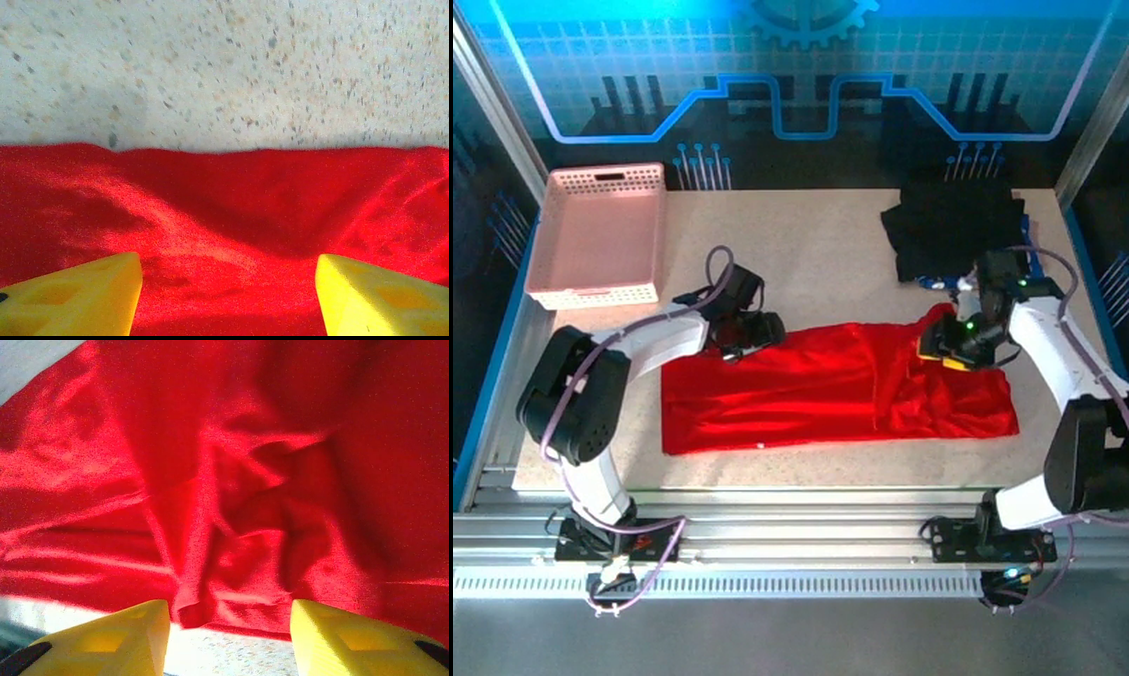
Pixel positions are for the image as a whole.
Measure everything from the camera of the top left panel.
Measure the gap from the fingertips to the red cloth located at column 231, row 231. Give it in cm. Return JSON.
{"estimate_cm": 2.1}

